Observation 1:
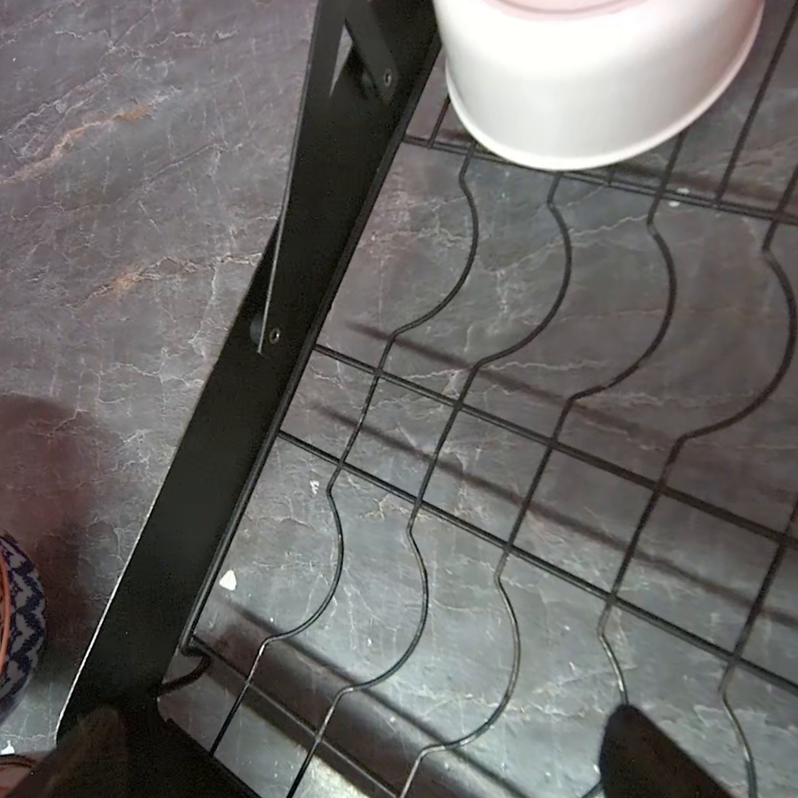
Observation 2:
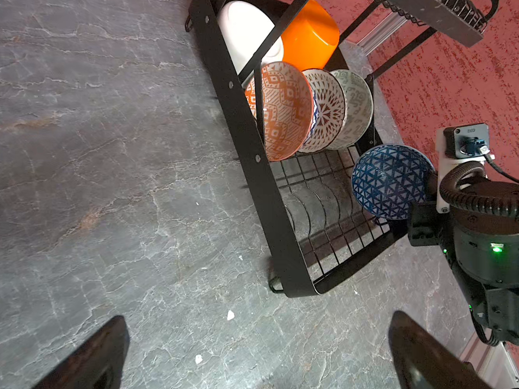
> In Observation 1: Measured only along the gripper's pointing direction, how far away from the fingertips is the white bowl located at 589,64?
~0.123 metres
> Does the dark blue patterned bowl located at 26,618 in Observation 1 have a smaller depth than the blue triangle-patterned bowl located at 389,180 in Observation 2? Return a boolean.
true
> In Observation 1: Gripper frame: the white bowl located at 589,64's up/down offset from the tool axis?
up: 0.106 metres
